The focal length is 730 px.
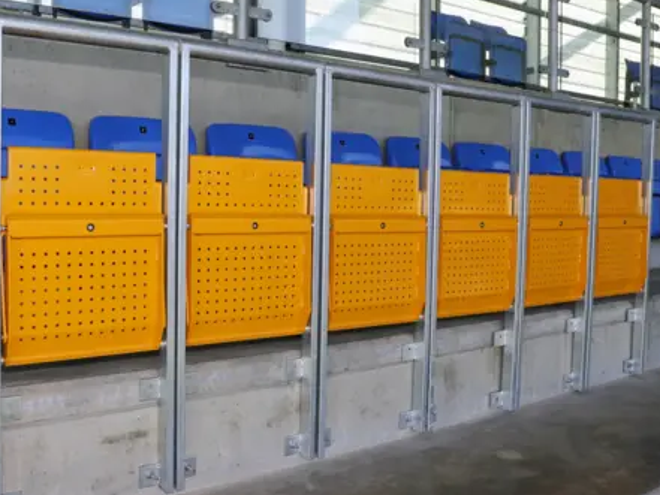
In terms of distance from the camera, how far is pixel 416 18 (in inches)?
180

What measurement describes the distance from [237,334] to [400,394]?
32.1 inches

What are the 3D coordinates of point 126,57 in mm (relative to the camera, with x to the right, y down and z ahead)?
(-949, -886, 3397)

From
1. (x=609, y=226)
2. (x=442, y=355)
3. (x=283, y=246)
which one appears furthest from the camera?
(x=609, y=226)

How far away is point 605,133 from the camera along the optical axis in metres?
6.08

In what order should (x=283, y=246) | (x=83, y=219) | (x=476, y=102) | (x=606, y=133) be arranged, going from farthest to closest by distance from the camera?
(x=606, y=133) > (x=476, y=102) > (x=283, y=246) > (x=83, y=219)

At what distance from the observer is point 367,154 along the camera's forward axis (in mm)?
4056

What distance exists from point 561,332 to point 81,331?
2.39 metres

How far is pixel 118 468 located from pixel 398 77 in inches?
64.1

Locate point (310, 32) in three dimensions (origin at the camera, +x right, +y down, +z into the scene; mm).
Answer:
(-112, -1230, 4182)

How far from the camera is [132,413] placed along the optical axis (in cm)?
219

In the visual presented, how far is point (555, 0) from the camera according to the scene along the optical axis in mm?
5544

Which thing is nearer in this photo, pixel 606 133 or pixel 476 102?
pixel 476 102

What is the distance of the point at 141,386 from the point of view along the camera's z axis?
217 centimetres

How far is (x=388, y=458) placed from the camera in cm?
265

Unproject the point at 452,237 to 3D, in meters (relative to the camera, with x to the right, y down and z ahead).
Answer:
(0.49, -0.04, 2.95)

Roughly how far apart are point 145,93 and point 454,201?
1572mm

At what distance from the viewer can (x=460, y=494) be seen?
7.63 ft

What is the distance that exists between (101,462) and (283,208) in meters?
0.98

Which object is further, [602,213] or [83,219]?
[602,213]

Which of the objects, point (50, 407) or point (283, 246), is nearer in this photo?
point (50, 407)

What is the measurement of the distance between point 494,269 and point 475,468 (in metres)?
0.90

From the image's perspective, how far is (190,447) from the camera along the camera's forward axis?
231cm
